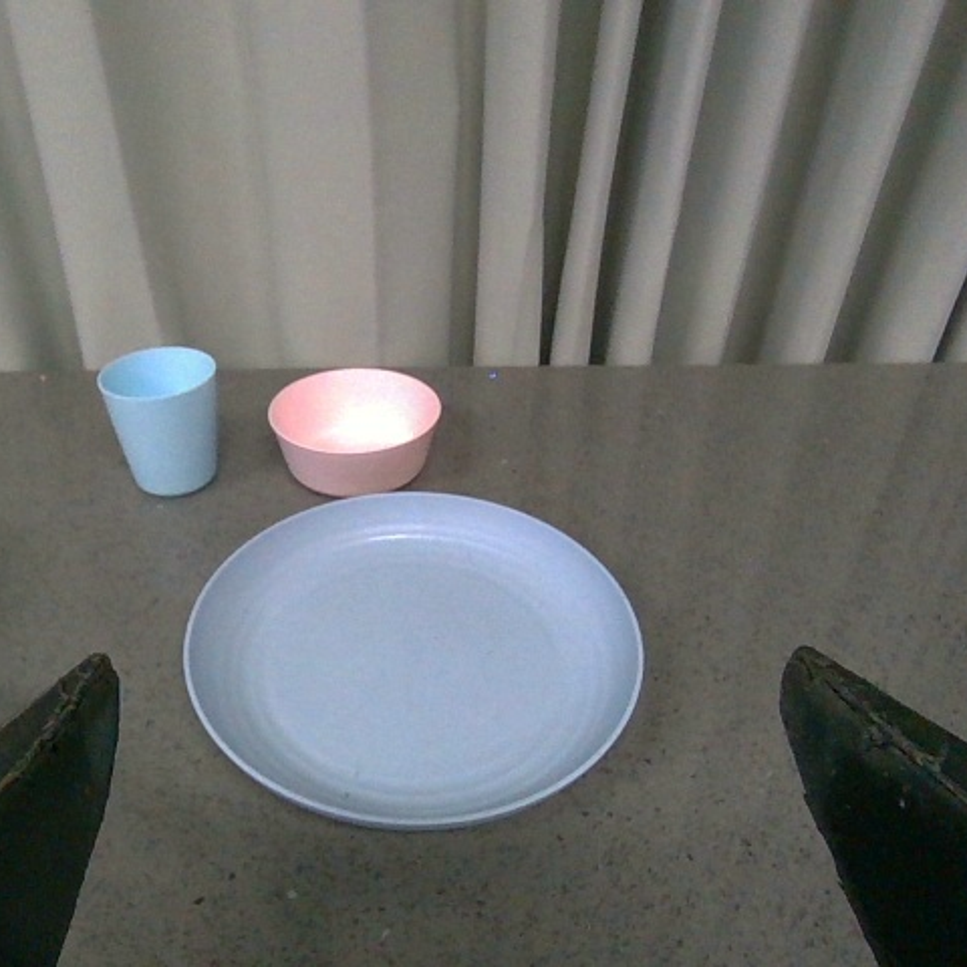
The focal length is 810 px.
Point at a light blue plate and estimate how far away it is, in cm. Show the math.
Location: (411, 653)
Opposite edges: (184, 660), (643, 660)
Size in pixels = 643 - 184 = 459 px
Actual size: about 21.5 cm
Depth = focal length * actual size / size in pixels = 810 * 21.5 / 459 = 37.9 cm
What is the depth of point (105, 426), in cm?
62.5
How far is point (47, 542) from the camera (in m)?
0.50
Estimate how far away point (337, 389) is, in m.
0.60
